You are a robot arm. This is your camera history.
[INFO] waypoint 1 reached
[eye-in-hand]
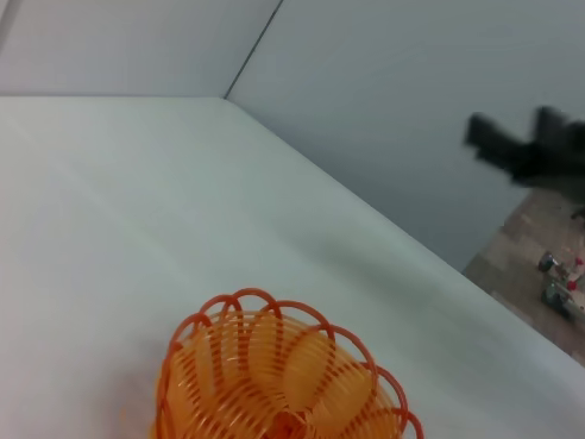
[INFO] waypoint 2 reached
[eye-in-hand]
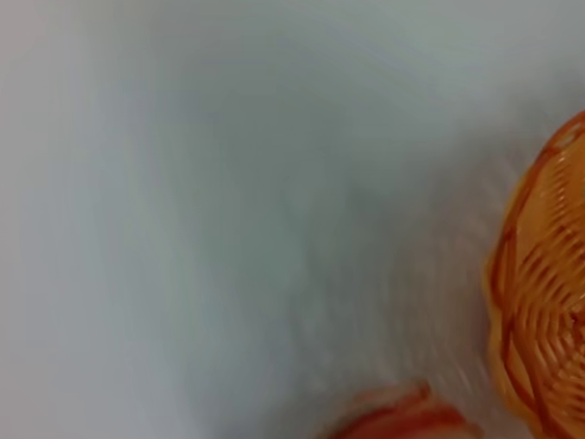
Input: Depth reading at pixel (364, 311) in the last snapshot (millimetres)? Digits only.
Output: 246
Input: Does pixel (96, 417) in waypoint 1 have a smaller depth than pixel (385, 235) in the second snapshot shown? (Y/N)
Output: N
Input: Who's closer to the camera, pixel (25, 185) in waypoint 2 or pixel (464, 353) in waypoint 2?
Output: pixel (25, 185) in waypoint 2
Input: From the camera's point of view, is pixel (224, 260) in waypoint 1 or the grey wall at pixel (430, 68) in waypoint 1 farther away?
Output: grey wall at pixel (430, 68) in waypoint 1
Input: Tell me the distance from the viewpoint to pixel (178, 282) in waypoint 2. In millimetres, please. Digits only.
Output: 224
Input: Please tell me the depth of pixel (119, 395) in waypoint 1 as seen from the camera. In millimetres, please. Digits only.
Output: 334
